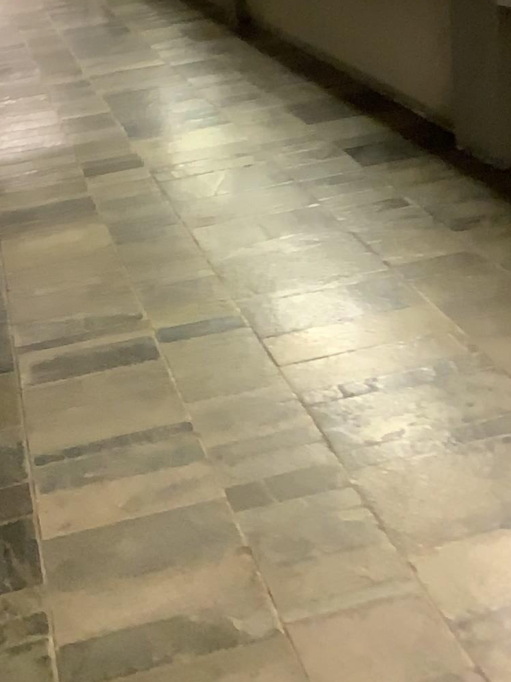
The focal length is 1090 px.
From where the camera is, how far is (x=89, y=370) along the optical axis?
3.38 metres

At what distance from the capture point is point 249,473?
2.78 meters

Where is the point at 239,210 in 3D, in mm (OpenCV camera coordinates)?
(-69, -546, 4543)

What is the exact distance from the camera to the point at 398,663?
84.5 inches

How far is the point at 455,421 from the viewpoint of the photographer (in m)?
2.90

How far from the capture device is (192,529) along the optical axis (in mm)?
2590

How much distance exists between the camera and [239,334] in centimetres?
351

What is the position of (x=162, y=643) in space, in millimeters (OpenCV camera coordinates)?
(-190, 604, 2254)

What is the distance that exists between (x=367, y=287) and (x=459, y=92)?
1.48 meters

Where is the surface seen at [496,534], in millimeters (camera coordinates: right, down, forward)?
(527, 422, 2464)

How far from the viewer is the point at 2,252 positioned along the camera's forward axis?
4.38 meters

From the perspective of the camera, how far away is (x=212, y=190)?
4.80 metres

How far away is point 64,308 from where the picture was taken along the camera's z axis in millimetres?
3824
